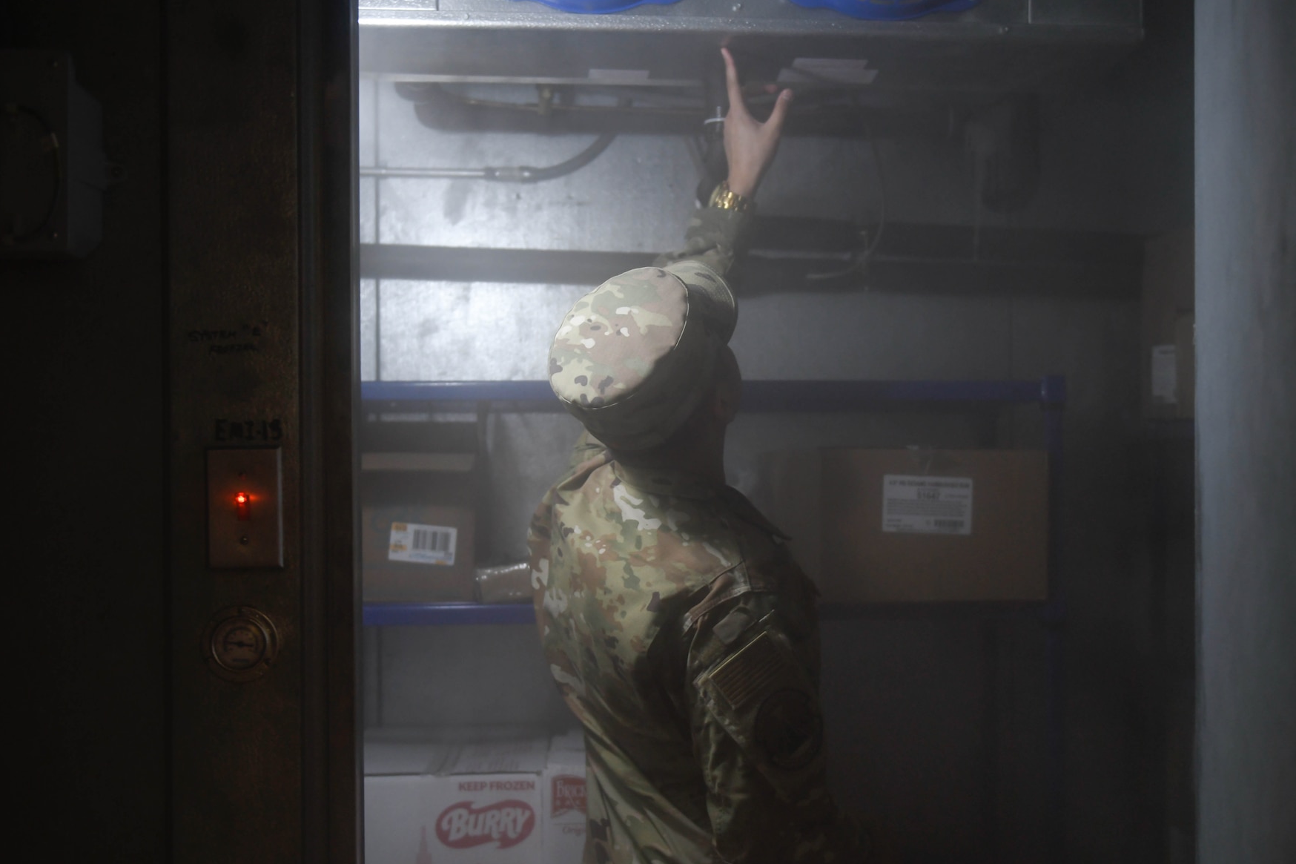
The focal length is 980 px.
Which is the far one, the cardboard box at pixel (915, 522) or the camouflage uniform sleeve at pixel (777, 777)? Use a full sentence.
Of the cardboard box at pixel (915, 522) and the camouflage uniform sleeve at pixel (777, 777), the more remote from the camera is the cardboard box.
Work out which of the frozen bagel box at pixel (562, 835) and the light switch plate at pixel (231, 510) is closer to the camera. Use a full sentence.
Between the light switch plate at pixel (231, 510) and the frozen bagel box at pixel (562, 835), the nearer to the camera turns out to be the light switch plate.
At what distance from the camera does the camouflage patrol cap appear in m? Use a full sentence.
The distance between the lens and the camouflage patrol cap is 1.24 metres.
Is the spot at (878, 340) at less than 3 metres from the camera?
yes
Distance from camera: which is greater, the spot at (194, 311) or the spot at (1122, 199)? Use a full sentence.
Of the spot at (194, 311) and the spot at (1122, 199), the one sitting further away is the spot at (1122, 199).
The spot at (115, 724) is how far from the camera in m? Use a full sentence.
The estimated depth of the spot at (115, 724) from the camera is 0.81 metres.
